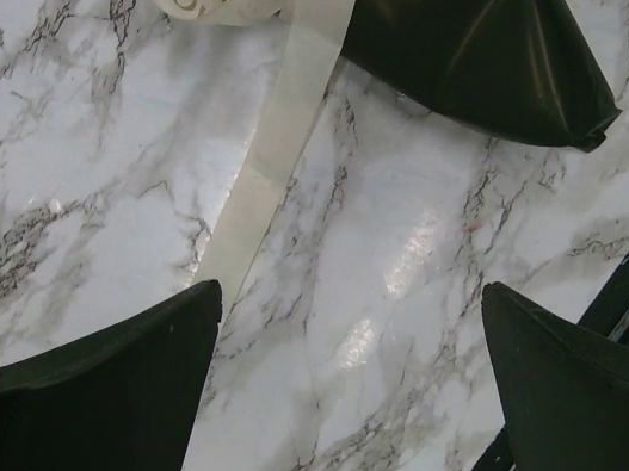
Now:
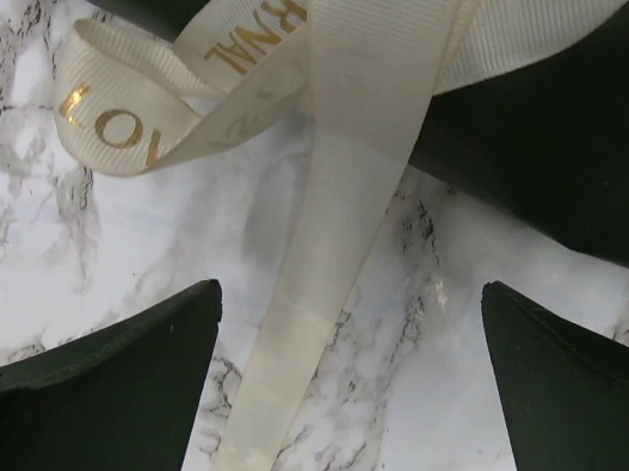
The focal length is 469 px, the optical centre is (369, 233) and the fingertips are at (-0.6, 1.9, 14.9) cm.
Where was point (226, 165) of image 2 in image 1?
[222, 66]
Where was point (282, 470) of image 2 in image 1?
[234, 323]
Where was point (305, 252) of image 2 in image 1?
[271, 130]
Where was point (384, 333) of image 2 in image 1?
[320, 195]
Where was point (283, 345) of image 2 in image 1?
[246, 207]
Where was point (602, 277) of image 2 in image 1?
[457, 153]
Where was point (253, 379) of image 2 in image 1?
[220, 236]
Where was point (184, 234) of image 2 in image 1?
[184, 115]
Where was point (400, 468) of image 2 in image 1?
[327, 318]
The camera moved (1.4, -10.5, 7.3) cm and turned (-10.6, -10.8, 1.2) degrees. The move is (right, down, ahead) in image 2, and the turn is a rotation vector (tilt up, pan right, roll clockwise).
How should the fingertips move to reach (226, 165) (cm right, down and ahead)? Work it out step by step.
Match in image 1: (222, 66)
Lens distortion: small
With the camera's turn undone = (222, 66) rotated by (10.6, 10.8, -1.2) degrees = (302, -28)
Parallax in y = -28 - 165 = -193 px
Pixels from centre = -28 - 233 = -261 px
Depth = (focal length * move down - pixels from centre * move ahead) / parallax = (469 * (-10.5) - (-261) * 7.3) / (-193) = (-4924.5 - (-1905.3)) / (-193) = -3019.2 / (-193) = 15.6 cm
Right of the camera = (x - centre x) * depth / focal length = (226 - 369) * 15.6 / 469 = -4.8 cm
Down from the camera = (y - centre y) * depth / focal length = (165 - 233) * 15.6 / 469 = -2.3 cm
Offset = (right, down, depth) - fingertips = (-4.8, -2.3, 15.6) - (-0.6, 1.9, 14.9) = (-4.2, -4.2, 0.7) cm
If I closed now, would that point be between the fingertips? no
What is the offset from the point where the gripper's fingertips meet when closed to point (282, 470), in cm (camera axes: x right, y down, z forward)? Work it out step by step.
Match in image 1: (234, 323)
Lens distortion: small
With the camera's turn undone = (234, 323) rotated by (10.6, 10.8, -1.2) degrees = (329, 235)
Parallax in y = 235 - 470 = -235 px
Pixels from centre = 235 - 233 = 2 px
Depth = (focal length * move down - pixels from centre * move ahead) / parallax = (469 * (-10.5) - 2 * 7.3) / (-235) = (-4924.5 - 14.6) / (-235) = -4939.1 / (-235) = 21.0 cm
Right of the camera = (x - centre x) * depth / focal length = (282 - 369) * 21.0 / 469 = -3.9 cm
Down from the camera = (y - centre y) * depth / focal length = (470 - 233) * 21.0 / 469 = 10.6 cm
Offset = (right, down, depth) - fingertips = (-3.9, 10.6, 21.0) - (-0.6, 1.9, 14.9) = (-3.3, 8.7, 6.1) cm
If I closed now, would that point be between the fingertips? no
